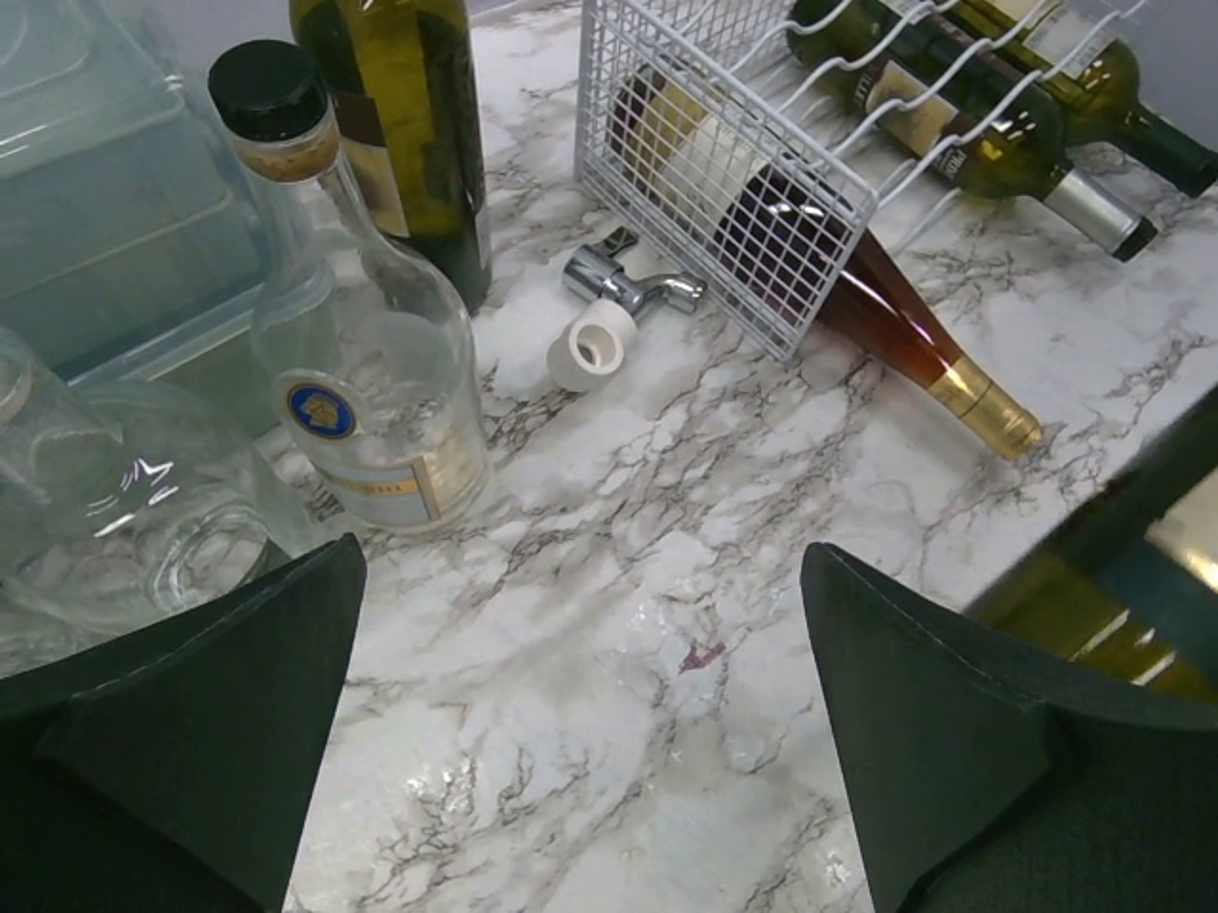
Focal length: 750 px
### Estimate the camera's range to the amber-red wine bottle at <737, 200>.
Its depth is about 0.433m.

### Checking: how far is the amber wine bottle at <1017, 160> from my camera right now?
Approximately 0.495m.

### Checking: how far is the rack at <682, 48> from my camera right now?
Depth: 0.374m.

### Do you know how wide the gold cap at <965, 388> is?
Just about 0.027m.

### Which is nearer to us in this shot, the green bottle at <1097, 84> or the gold cap at <965, 388>?
I'd say the gold cap.

### How long would a straight line from the rack at <682, 48> to the gold cap at <965, 388> be?
Roughly 0.241m in a straight line.

